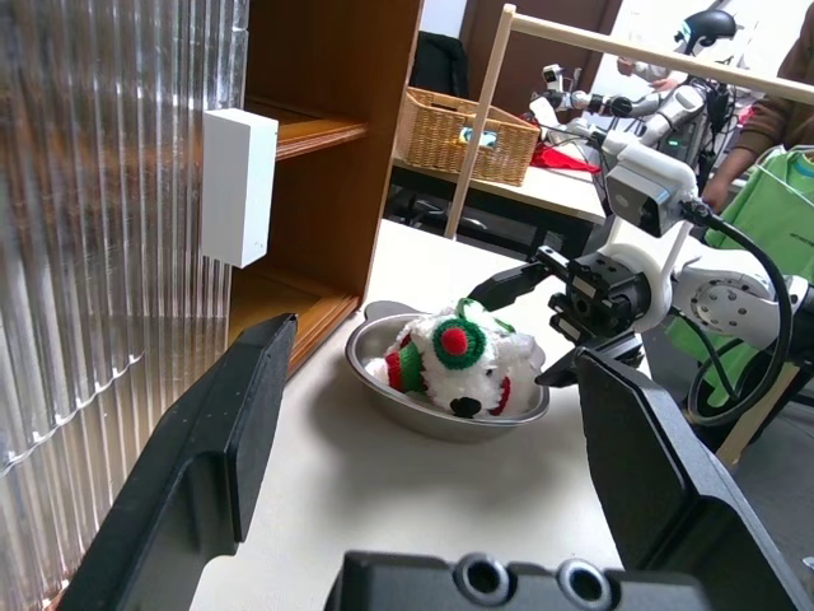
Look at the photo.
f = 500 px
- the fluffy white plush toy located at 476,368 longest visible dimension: 106 mm
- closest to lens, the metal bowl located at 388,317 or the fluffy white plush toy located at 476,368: The fluffy white plush toy
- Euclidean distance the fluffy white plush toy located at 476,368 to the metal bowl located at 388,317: 102 mm
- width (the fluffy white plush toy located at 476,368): 71 mm
